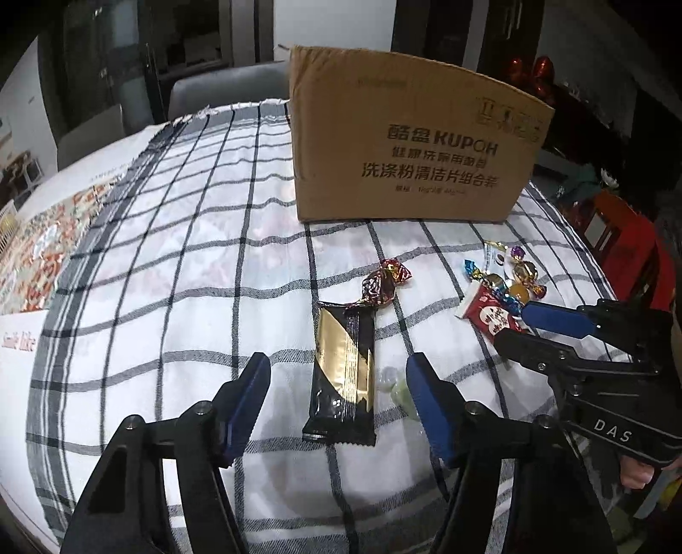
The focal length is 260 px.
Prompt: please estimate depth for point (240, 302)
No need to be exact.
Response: 0.18 m

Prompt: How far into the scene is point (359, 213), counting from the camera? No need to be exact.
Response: 0.22 m

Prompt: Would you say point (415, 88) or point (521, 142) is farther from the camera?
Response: Point (521, 142)

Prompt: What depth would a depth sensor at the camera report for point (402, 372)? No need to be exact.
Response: 0.16 m

